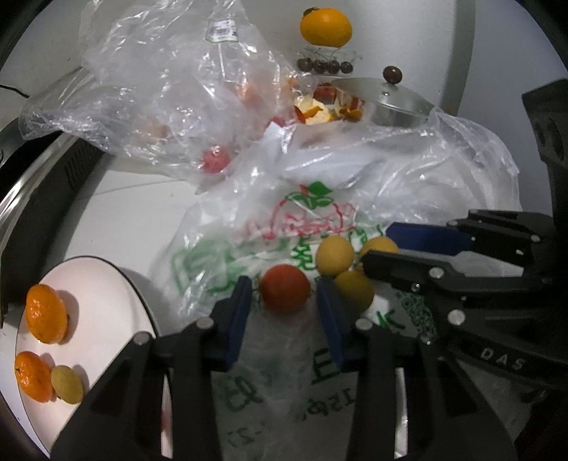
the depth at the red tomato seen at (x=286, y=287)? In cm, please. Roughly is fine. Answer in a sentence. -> The red tomato seen at (x=286, y=287) appears at a camera distance of 11cm.
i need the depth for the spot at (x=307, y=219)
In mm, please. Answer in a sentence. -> The range from the camera to the spot at (x=307, y=219) is 144mm.
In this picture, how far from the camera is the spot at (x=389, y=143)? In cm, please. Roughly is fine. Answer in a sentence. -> The camera sees the spot at (x=389, y=143) at a depth of 13cm.
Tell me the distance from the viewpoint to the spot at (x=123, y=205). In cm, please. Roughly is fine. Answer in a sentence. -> From the viewpoint of this photo, the spot at (x=123, y=205) is 19cm away.
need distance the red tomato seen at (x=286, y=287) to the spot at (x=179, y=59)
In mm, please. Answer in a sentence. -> distance from the red tomato seen at (x=286, y=287) to the spot at (x=179, y=59) is roughly 210mm
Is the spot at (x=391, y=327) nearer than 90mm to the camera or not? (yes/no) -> no
